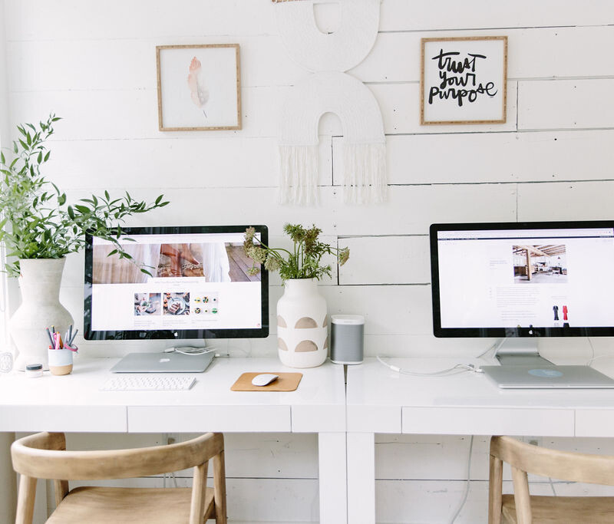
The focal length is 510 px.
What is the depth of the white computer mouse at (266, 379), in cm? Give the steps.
Opposite edges: (251, 380), (277, 379)
Real span ≈ 7.4 cm
Apparent span = sqrt((277 - 251)^2 + (380 - 379)^2) = 26 px
Distance from the camera = focal length * real span / apparent span = 510 * 7.4 / 26 = 145.2 cm
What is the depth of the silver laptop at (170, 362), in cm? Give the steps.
Opposite edges: (117, 362), (212, 362)
Real span ≈ 30.4 cm
Apparent span = 212 - 117 = 95 px
Distance from the camera = focal length * real span / apparent span = 510 * 30.4 / 95 = 163.2 cm
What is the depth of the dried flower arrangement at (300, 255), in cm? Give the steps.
Opposite edges: (245, 254), (349, 248)
Real span ≈ 33.3 cm
Apparent span = sqrt((349 - 245)^2 + (254 - 248)^2) = 104 px
Distance from the camera = focal length * real span / apparent span = 510 * 33.3 / 104 = 163.3 cm
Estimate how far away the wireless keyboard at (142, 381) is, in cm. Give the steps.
Opposite edges: (104, 382), (195, 382)
Real span ≈ 26.1 cm
Apparent span = 195 - 104 = 91 px
Distance from the camera = focal length * real span / apparent span = 510 * 26.1 / 91 = 146.3 cm
